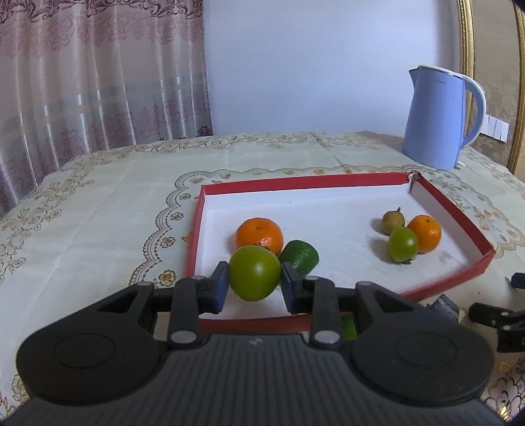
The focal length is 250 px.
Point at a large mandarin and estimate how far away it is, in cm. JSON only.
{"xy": [259, 236], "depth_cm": 21.0}
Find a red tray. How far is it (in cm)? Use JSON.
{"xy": [194, 242], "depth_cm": 20.6}
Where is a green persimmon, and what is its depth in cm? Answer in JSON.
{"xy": [254, 274], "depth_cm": 13.2}
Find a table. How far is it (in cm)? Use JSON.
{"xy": [98, 210], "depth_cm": 31.2}
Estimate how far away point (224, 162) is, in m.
0.439
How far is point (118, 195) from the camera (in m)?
0.349
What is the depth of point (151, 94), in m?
0.869
